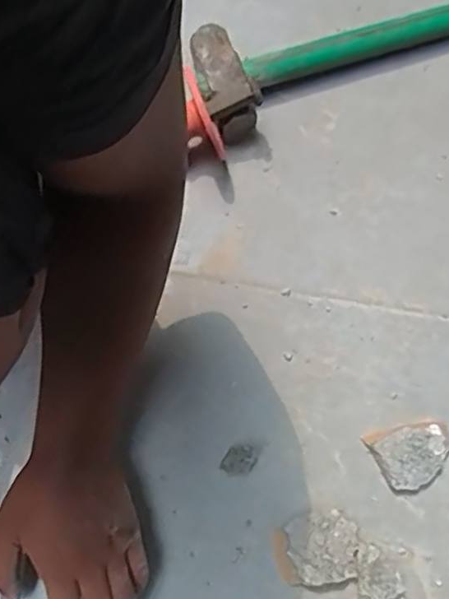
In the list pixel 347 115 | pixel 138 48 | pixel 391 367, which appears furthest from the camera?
pixel 347 115

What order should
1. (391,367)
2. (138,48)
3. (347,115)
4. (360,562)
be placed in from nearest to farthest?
(138,48), (360,562), (391,367), (347,115)

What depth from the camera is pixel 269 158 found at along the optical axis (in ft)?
1.96

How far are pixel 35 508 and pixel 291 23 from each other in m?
0.50

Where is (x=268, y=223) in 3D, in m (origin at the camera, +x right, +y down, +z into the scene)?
(0.038, -0.065, 0.582)

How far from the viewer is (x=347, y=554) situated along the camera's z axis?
487 millimetres

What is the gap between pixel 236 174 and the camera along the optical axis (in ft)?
1.95

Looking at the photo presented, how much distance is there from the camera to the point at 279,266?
0.57 metres

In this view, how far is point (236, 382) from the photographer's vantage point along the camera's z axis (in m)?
0.54

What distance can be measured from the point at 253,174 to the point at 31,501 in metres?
0.34

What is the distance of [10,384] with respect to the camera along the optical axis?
0.52 metres

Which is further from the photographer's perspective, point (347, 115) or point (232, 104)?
point (347, 115)

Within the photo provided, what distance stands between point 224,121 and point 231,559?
0.36m

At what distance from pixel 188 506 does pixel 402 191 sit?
1.095 feet

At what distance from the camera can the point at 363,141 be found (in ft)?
2.02

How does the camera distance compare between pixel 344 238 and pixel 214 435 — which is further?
pixel 344 238

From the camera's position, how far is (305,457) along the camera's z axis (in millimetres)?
523

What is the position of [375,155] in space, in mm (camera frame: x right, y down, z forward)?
(134, -127, 612)

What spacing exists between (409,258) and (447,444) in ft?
0.54

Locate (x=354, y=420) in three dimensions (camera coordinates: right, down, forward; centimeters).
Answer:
(10.6, 10.0, 53.2)

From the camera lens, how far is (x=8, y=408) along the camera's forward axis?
514 millimetres

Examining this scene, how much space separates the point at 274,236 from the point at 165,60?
32.0cm

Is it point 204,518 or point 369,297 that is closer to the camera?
point 204,518
